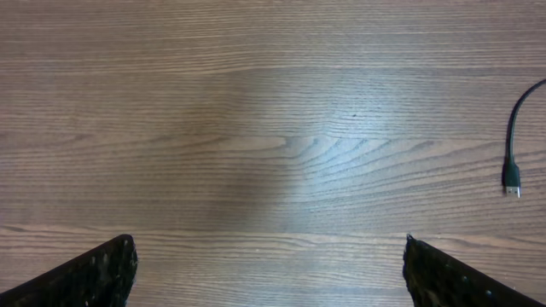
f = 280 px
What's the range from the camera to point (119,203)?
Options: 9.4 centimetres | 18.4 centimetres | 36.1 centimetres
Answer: 36.1 centimetres
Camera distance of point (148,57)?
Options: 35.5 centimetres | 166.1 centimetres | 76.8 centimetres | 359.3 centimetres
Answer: 35.5 centimetres
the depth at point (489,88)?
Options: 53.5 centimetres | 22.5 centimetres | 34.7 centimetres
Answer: 34.7 centimetres
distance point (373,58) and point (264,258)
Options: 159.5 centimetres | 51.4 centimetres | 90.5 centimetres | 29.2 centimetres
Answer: 29.2 centimetres
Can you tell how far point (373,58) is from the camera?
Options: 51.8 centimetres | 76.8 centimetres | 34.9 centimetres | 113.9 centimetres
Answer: 34.9 centimetres
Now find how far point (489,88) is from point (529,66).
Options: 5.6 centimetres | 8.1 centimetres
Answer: 5.6 centimetres
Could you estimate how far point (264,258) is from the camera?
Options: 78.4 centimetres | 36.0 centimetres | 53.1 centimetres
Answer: 36.0 centimetres
